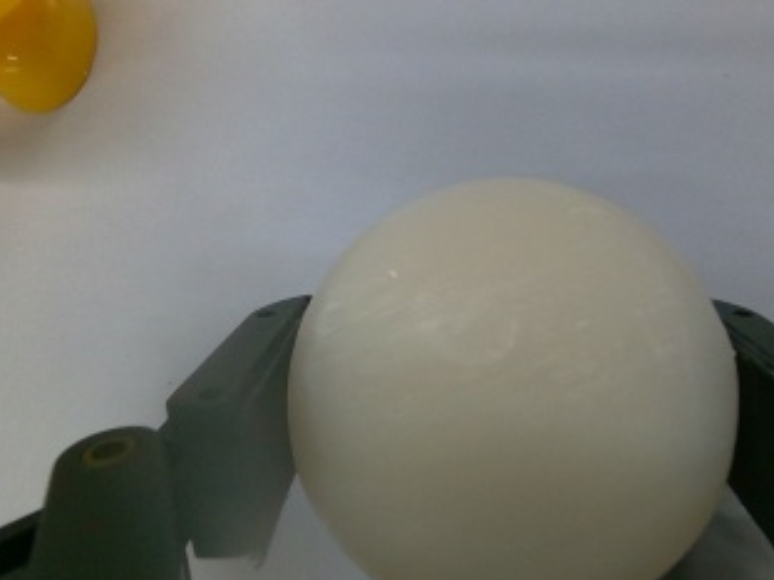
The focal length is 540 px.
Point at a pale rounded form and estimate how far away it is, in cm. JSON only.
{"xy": [514, 370], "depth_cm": 6.8}
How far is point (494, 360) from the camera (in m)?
0.07
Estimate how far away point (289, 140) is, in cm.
14.6
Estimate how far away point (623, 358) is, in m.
0.07
